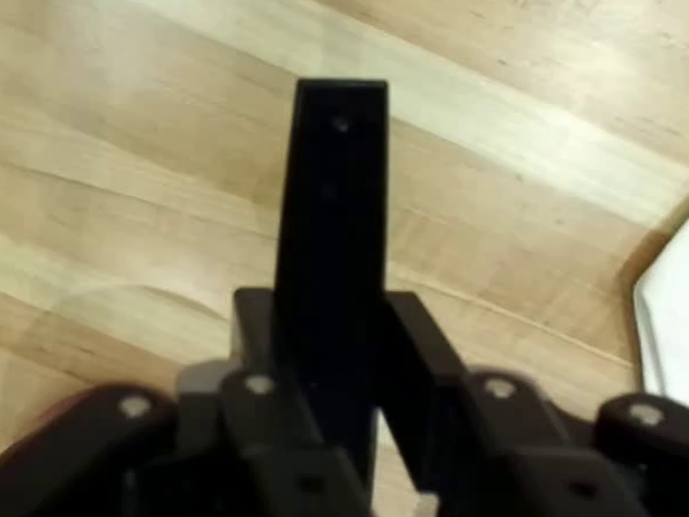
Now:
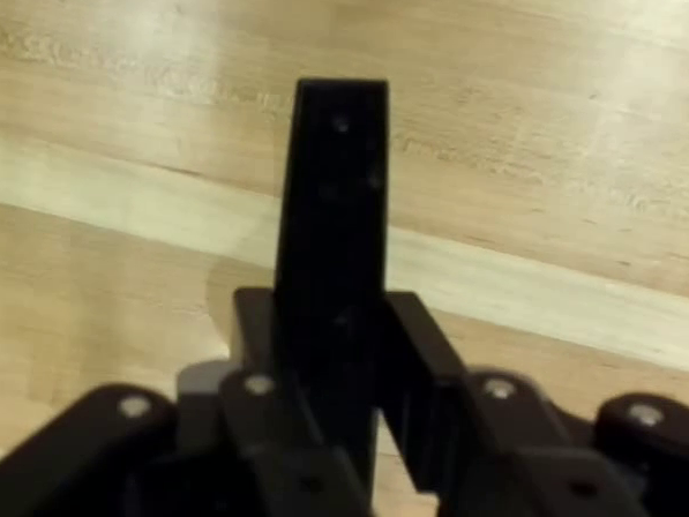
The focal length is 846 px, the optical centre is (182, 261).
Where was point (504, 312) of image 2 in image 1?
hidden
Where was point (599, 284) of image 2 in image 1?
[476, 81]
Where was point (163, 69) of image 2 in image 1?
out of view
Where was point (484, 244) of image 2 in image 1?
[376, 23]
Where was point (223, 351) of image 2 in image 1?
[113, 103]
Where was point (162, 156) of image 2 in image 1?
out of view
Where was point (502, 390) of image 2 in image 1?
on the gripper
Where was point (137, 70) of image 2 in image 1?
out of view
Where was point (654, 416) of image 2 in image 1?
on the gripper
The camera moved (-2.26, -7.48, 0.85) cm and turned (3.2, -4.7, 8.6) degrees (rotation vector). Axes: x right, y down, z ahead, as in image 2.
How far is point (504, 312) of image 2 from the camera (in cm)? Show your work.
In image 1: hidden, so can't triangulate
Depth by eye: about 30.7 cm
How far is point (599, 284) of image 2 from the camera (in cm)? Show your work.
In image 1: (476, 81)
Lens distortion: small
With the camera's turn undone = (476, 81) rotated by (-3.2, 4.7, -8.6) degrees = (524, 77)
Shift in y = 77 - 284 = -207 px
Pixels from centre = 77 - 261 = -184 px
Depth = (focal length * move down - pixels from centre * move ahead) / shift = (846 * (-7.48) - (-184) * 0.85) / (-207) = (-6328.08 - (-156.4)) / (-207) = -6171.68 / (-207) = 29.8 cm
